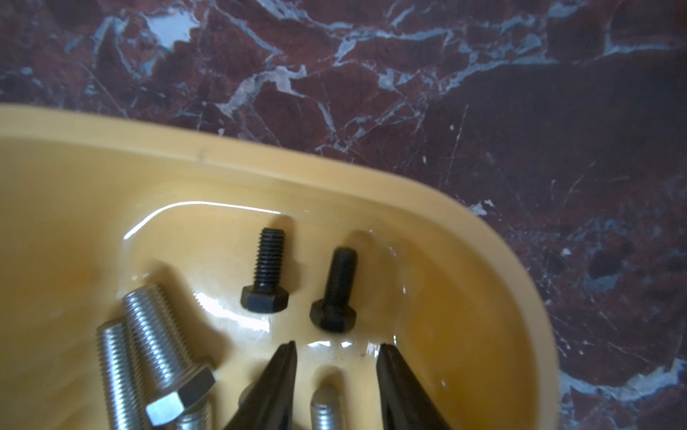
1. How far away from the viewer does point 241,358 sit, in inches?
4.6
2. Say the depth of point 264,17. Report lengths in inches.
4.2
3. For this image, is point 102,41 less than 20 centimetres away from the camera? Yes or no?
yes
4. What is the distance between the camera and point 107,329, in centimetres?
10.3
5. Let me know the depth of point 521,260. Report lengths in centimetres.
12.0
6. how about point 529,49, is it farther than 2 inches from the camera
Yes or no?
yes
